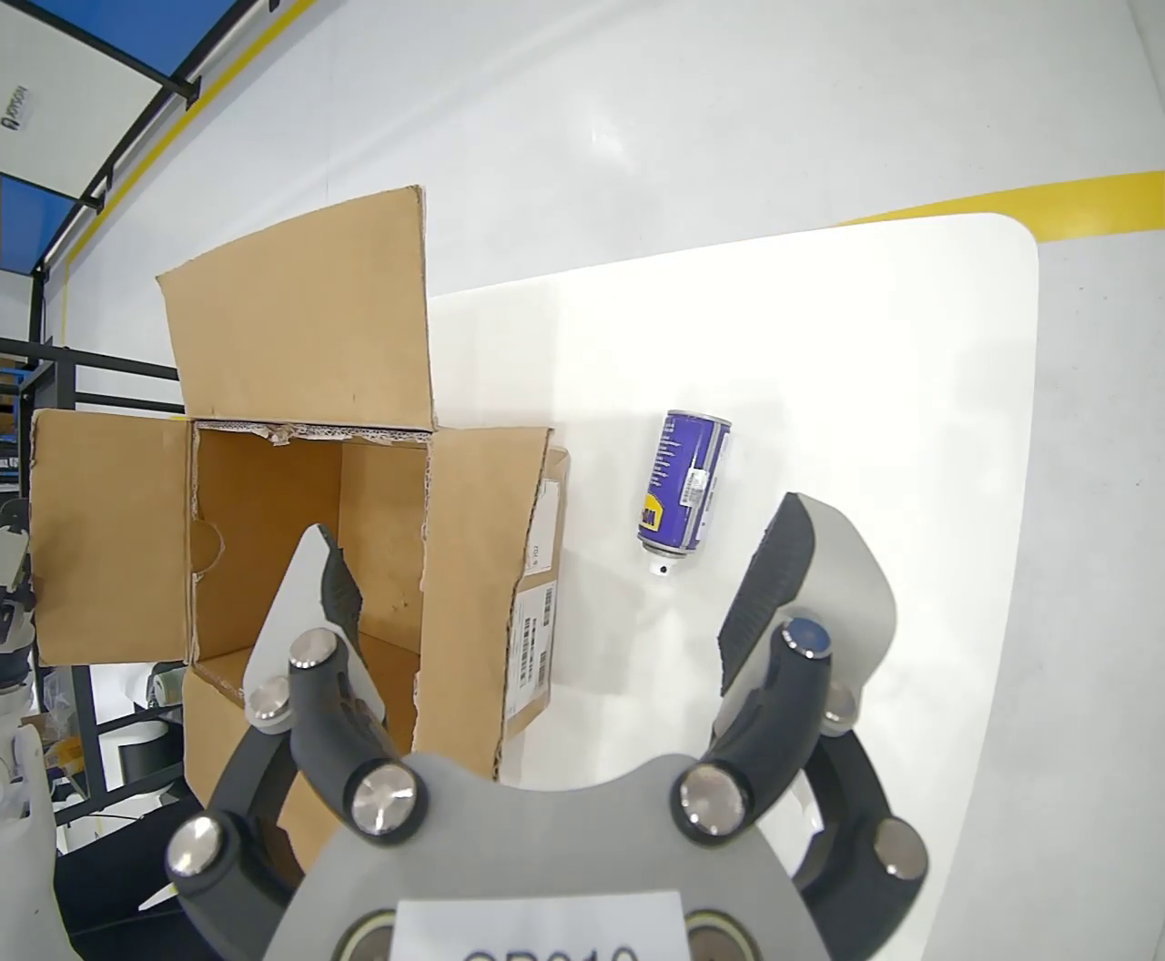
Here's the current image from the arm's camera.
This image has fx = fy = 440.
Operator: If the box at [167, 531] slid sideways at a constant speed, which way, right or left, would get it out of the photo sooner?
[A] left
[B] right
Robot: [A] left
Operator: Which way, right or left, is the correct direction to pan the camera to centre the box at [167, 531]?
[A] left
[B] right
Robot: [A] left
